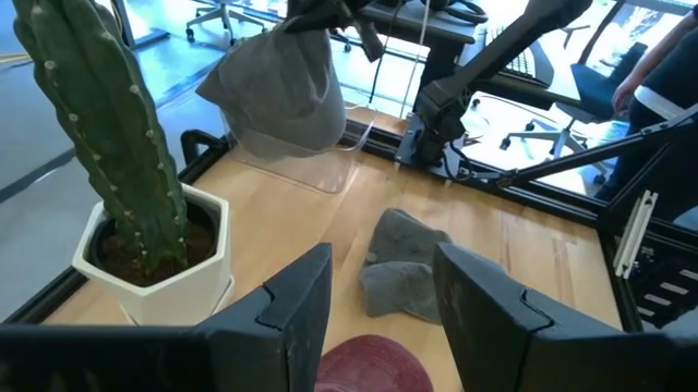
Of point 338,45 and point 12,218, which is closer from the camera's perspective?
point 12,218

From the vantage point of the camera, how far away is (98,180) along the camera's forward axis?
26.7 cm

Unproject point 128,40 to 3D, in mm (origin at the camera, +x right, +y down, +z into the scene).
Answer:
(-1684, -1191, 2618)

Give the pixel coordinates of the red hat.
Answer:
[371,365]

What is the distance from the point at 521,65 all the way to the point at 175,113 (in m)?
1.997

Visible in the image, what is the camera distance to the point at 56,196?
1584 mm

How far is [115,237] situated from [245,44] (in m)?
0.322

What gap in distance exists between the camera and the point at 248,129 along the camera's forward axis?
59.0 centimetres

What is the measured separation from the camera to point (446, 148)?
0.731m

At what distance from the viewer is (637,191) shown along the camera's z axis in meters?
0.600

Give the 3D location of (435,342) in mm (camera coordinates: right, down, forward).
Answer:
(109, 187, 458)

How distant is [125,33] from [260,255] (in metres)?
2.919

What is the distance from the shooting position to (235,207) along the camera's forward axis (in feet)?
1.872

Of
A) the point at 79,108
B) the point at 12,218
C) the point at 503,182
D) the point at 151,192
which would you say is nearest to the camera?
the point at 79,108

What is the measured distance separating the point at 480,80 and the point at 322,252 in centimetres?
61.5

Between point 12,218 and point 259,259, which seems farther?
point 12,218

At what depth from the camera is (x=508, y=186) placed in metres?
0.691

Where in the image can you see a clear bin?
(311, 169)

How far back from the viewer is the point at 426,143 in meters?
0.686
